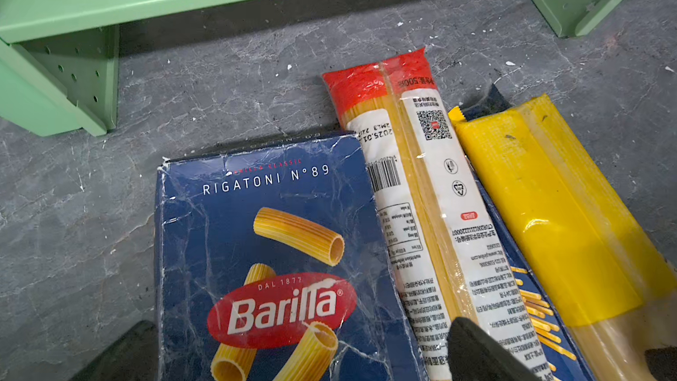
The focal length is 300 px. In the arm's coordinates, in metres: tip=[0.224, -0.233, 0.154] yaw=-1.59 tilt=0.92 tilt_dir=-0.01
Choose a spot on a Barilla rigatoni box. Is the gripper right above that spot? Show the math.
Barilla rigatoni box: pixel (292, 367)
Spot straight below the gripper: (300, 336)
Offset right in the picture ≈ -0.005 m
Offset up in the picture ≈ -0.015 m
Picture right, in the arm's axes = (cos(yaw), sin(yaw)) = (cos(-1.59), sin(-1.59)) = (-0.019, -1.000)
Picture up, in the arm's axes = (-sin(yaw), cos(yaw)) = (1.000, -0.019)
Move = offset right × picture right + offset up × picture up = -0.005 × (-0.019, -1.000) + (-0.015) × (1.000, -0.019) = (-0.015, 0.005) m
New position = tip + move = (0.224, -0.233) + (-0.015, 0.005) = (0.209, -0.228) m
Length of the move = √((-0.015)² + 0.005²) = 0.016 m
Lined up (within 0.02 m)? 0.016 < 0.02, so yes
